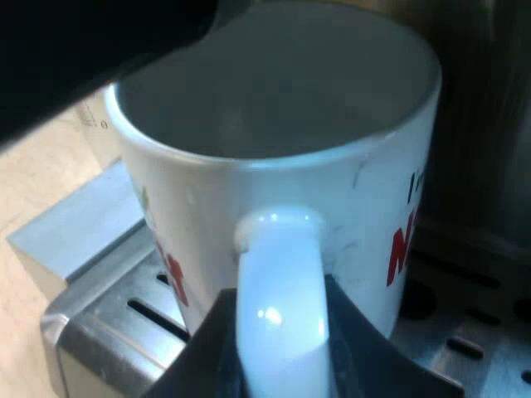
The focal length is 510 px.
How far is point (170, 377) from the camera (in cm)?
7.5
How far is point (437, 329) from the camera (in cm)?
17.3
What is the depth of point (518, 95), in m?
0.161
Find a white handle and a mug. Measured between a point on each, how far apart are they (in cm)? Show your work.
White handle: pixel (278, 282), depth ≈ 9.5 cm
Mug: pixel (274, 166), depth ≈ 10.1 cm
Offset across the image ≈ 2.2 cm
Depth offset = 10.1 - 9.5 = 0.6 cm
Total distance = √(offset across the image² + depth offset²) = √(2.2² + 0.6²) = 2.3 cm
